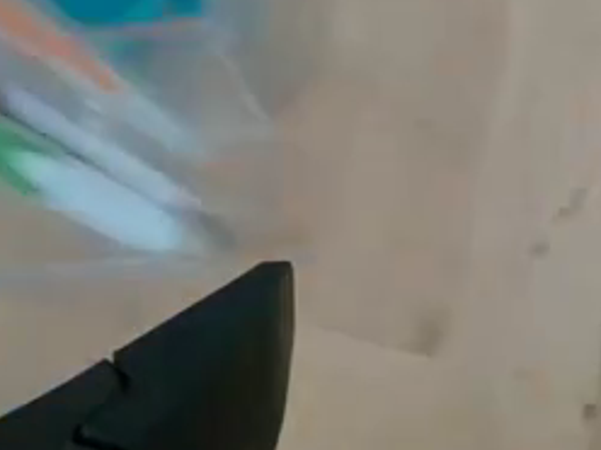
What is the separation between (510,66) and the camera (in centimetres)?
24.6

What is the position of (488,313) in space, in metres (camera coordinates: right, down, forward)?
(0.056, 0.026, 0.229)

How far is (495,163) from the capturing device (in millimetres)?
239

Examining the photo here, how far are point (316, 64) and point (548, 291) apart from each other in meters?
0.10

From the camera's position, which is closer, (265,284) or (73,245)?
(265,284)

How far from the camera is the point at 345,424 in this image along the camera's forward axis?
0.748 ft

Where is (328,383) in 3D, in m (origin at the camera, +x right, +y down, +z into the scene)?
(0.009, 0.045, 0.231)

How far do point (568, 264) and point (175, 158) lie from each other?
12.6 cm

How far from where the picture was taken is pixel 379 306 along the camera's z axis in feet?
0.77

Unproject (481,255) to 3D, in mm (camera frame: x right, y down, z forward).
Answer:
(55, 9, 234)

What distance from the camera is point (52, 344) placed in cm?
24.5

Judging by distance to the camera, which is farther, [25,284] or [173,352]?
[25,284]

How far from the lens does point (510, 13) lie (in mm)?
250

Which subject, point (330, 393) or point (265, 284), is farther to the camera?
point (330, 393)

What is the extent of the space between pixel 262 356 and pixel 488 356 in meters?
0.15

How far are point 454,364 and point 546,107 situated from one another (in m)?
0.09

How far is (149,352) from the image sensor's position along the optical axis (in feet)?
0.27

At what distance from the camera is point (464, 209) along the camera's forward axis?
0.24 metres

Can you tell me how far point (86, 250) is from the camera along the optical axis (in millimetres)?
251

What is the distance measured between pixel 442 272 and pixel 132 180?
0.10 m

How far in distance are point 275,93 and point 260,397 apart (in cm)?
17.3
